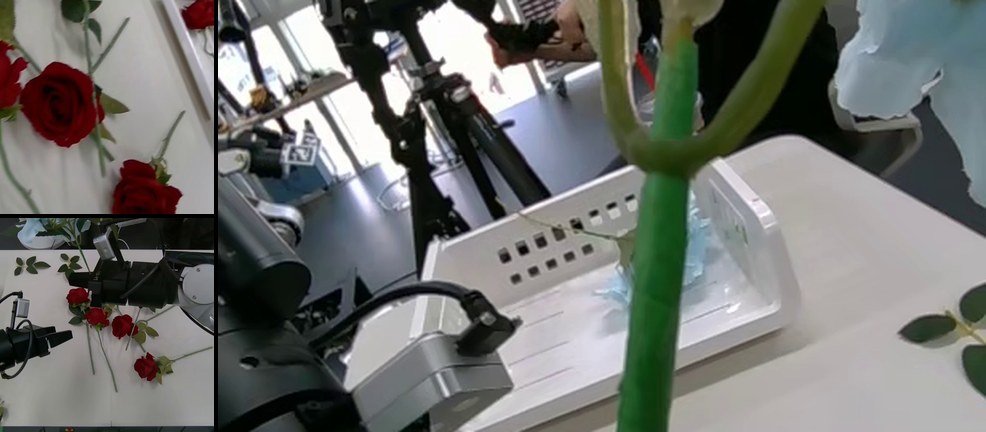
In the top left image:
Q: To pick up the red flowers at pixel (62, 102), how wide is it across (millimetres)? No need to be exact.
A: ~82mm
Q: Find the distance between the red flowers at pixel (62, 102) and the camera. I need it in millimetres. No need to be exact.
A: ~337mm
